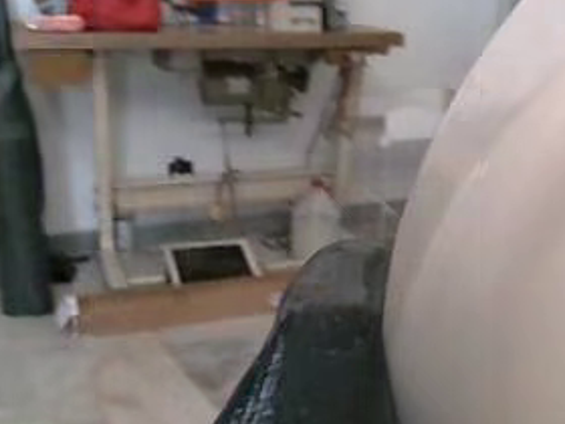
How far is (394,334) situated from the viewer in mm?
66

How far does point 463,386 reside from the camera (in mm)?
62

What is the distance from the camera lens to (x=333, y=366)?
6.5 centimetres

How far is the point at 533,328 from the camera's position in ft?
0.193

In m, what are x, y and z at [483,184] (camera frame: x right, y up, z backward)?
(0.015, 0.002, -0.058)

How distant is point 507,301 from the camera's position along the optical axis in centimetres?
5.9

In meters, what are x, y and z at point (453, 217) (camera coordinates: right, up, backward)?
(0.013, 0.000, -0.060)

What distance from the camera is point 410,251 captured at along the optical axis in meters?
0.064

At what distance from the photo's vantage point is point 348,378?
0.065 metres

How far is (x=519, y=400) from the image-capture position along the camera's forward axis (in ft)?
0.199

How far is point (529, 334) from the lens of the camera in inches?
2.33

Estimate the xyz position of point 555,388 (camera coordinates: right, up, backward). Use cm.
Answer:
(2.1, -1.3, -6.0)
